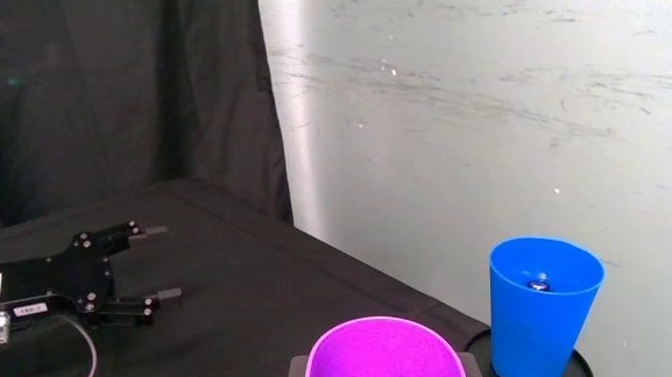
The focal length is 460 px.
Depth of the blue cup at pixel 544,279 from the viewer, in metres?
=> 0.298 metres
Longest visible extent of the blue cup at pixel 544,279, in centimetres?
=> 9.4 centimetres
